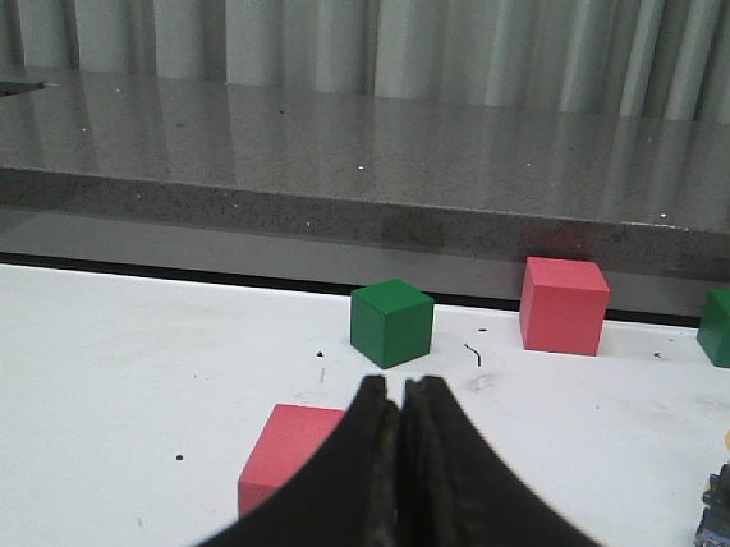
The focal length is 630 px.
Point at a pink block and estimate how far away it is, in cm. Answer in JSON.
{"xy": [566, 293], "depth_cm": 49.8}
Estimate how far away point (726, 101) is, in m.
1.098
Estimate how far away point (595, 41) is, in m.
1.085
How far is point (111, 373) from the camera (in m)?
0.456
